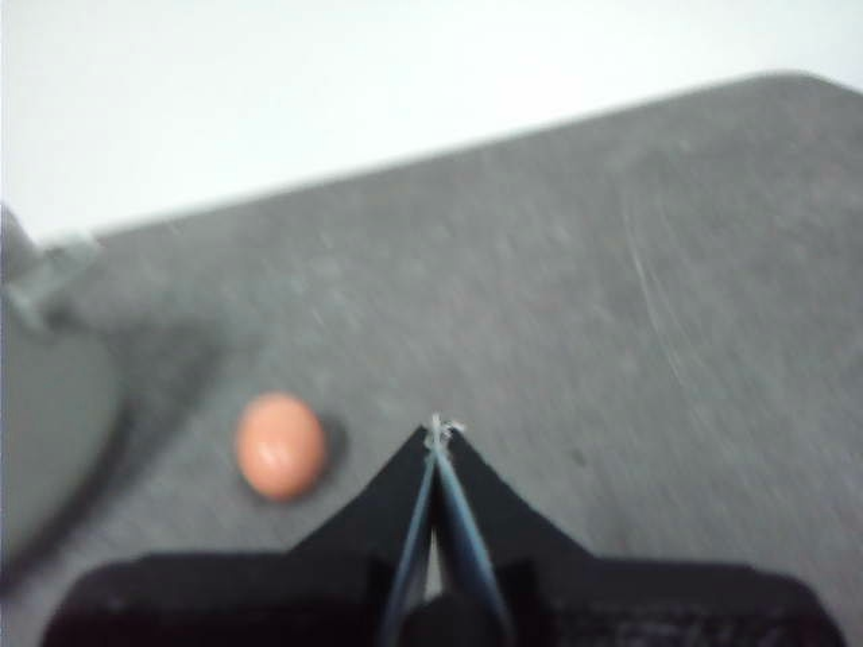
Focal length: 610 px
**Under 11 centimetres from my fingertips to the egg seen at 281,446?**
nope

